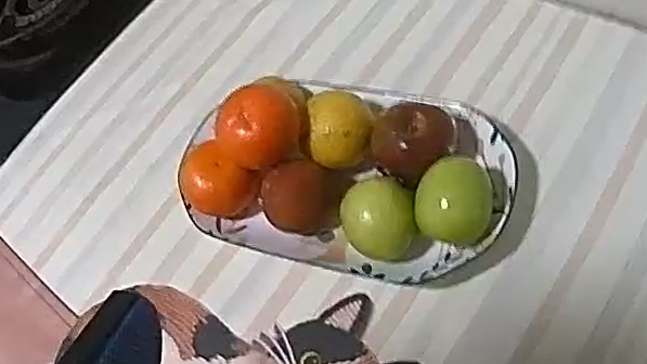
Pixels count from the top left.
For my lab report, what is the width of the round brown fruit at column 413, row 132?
roughly 2.5 inches

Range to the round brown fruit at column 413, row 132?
roughly 19.0 inches

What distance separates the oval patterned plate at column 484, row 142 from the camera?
roughly 20.4 inches

